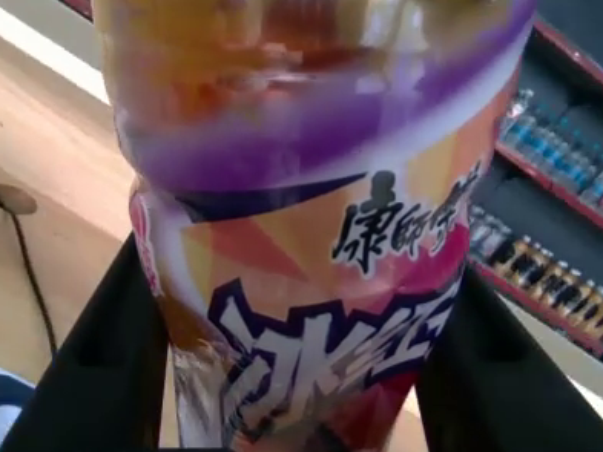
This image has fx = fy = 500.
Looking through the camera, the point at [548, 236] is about 89 inches away.
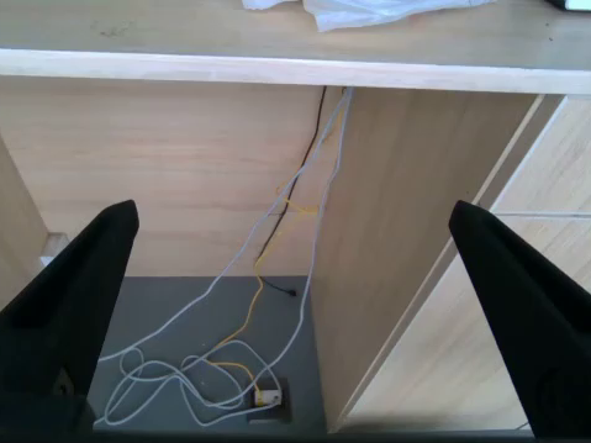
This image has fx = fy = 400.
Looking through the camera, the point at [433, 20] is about 11 inches away.
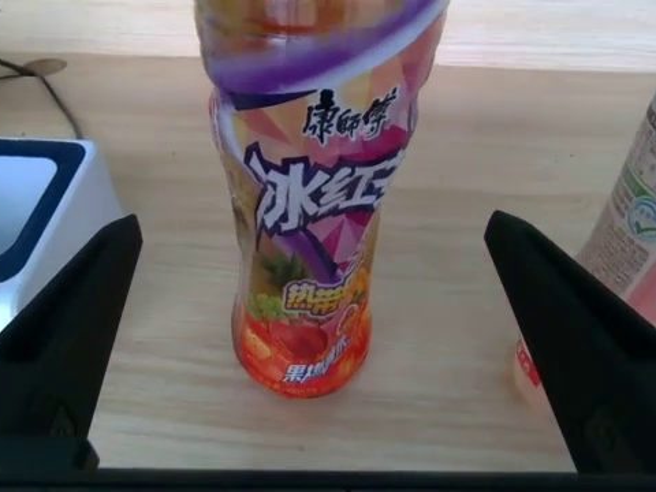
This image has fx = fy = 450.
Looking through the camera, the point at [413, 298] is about 10 inches away.
